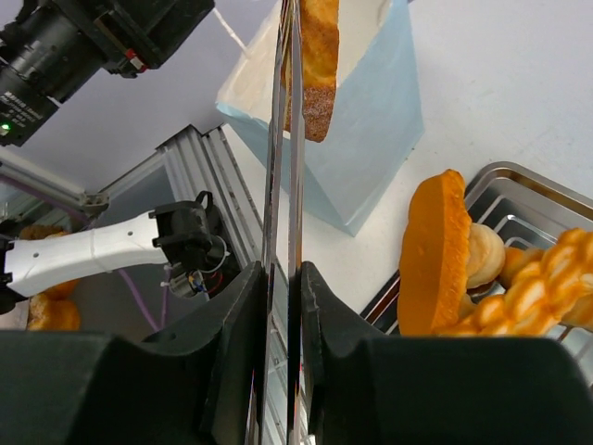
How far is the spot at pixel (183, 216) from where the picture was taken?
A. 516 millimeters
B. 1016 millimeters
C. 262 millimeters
A
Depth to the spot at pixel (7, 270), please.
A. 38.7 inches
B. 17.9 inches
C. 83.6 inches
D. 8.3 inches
B
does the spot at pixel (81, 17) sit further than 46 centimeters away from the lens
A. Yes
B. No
B
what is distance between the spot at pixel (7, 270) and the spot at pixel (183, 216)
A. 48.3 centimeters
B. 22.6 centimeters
B
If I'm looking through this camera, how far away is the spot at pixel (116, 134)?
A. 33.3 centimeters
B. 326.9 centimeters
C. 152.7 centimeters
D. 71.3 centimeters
D
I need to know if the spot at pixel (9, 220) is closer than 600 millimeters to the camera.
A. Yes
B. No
B
